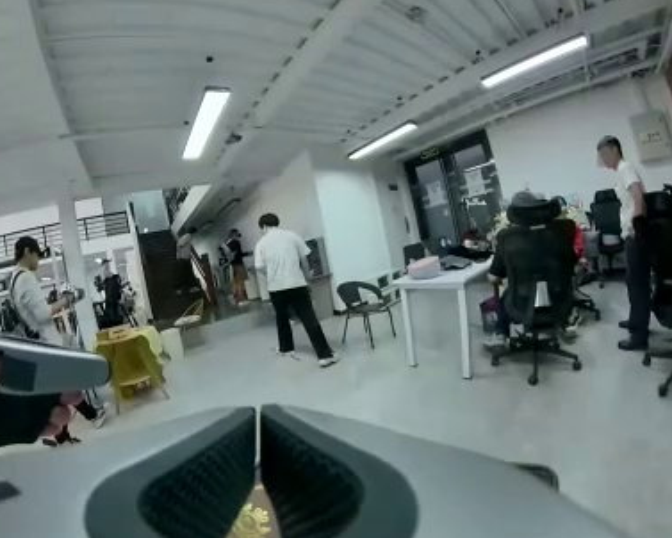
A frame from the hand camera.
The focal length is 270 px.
What is the distance between the camera and the brown book @ [243, 526]?
around 0.33 metres
Give me the range from the camera to the surface at [499, 159].
around 4.33 metres
the surface at [409, 214] or the surface at [343, 89] nearer to camera
the surface at [343, 89]
